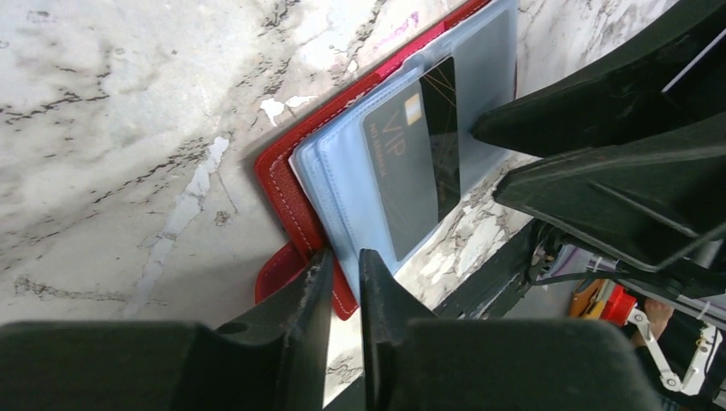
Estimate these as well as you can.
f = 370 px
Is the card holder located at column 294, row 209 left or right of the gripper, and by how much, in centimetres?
It comes to 1.8 cm to the left.
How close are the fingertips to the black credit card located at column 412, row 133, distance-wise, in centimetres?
Roughly 5.8 cm.
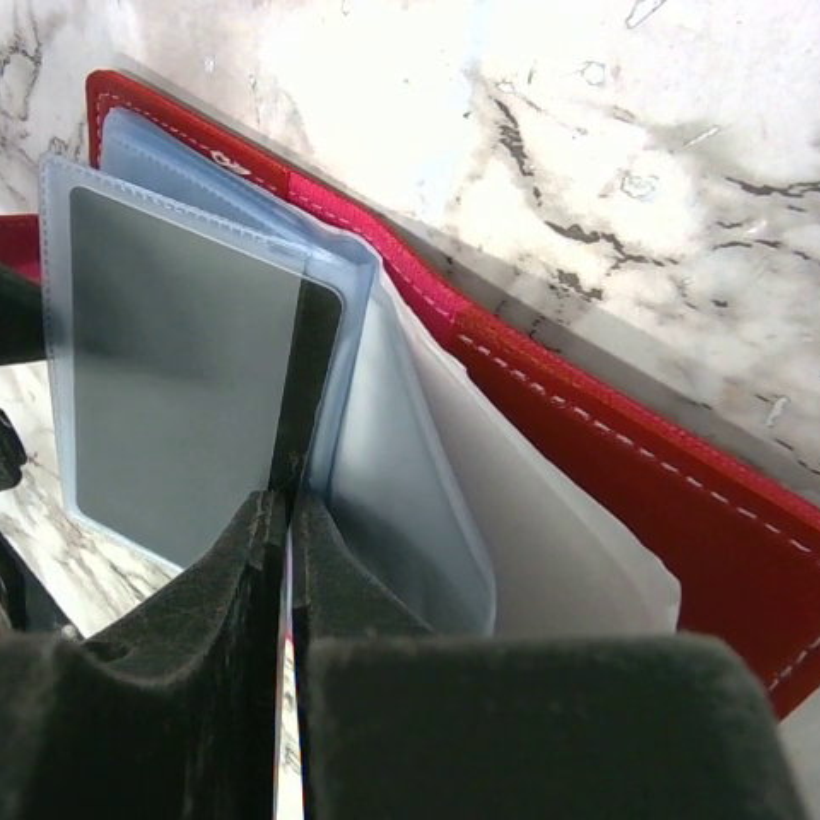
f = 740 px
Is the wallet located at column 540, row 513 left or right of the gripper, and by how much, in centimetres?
It comes to 3.5 cm to the right.
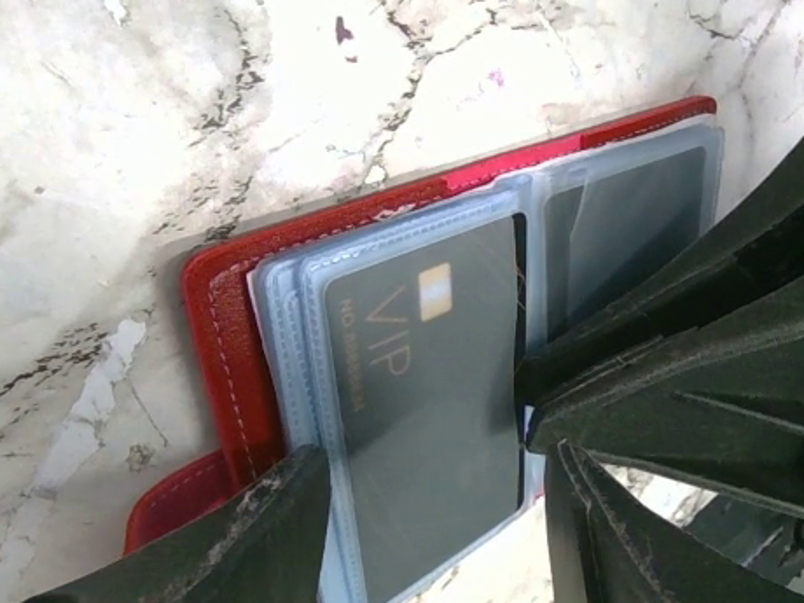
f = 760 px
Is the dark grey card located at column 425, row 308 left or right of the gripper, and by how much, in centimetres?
It comes to 0.3 cm to the left.
